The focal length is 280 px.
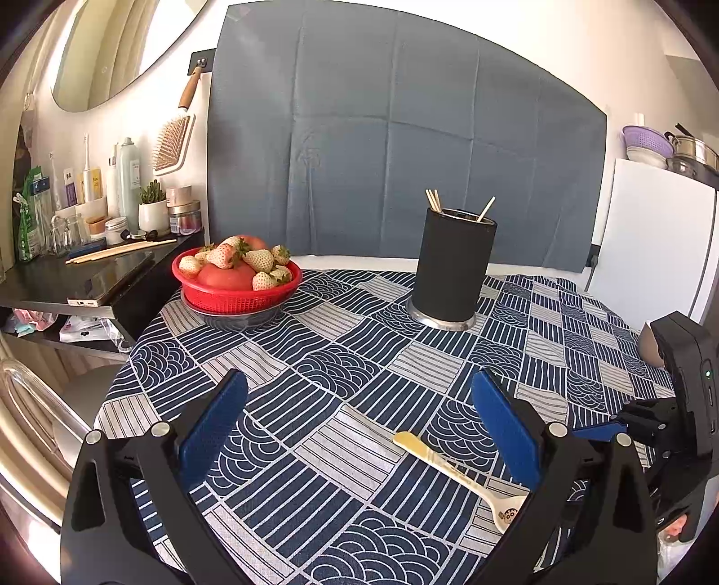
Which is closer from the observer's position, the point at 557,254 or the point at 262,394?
the point at 262,394

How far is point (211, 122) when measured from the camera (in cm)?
43.4

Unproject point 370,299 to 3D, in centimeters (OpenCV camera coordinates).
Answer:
(1.9, 1.1, 44.6)

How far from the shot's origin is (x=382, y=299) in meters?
0.46

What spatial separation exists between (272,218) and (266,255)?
25.6 centimetres

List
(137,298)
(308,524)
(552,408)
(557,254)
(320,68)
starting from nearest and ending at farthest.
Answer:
(308,524), (552,408), (137,298), (320,68), (557,254)

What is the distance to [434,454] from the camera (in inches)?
7.49

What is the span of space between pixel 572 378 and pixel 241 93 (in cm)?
76.3

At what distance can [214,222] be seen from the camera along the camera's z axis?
0.53 metres

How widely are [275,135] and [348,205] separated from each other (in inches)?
8.53

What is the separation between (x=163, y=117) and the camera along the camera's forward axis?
1.241 feet

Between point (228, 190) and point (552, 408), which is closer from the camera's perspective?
point (552, 408)

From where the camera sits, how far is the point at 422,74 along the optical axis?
1.480ft

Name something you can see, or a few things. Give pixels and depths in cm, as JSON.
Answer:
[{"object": "black utensil holder", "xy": [454, 266], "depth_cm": 35.6}, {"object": "patterned tablecloth", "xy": [341, 356], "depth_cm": 31.6}, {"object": "red fruit basket", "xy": [236, 288], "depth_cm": 28.8}]

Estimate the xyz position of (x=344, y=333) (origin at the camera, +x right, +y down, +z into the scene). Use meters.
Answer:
(-0.018, 0.053, 0.359)

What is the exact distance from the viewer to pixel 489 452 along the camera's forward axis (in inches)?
7.88

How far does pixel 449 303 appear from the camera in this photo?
14.89 inches

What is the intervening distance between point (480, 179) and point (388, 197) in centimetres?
23.7
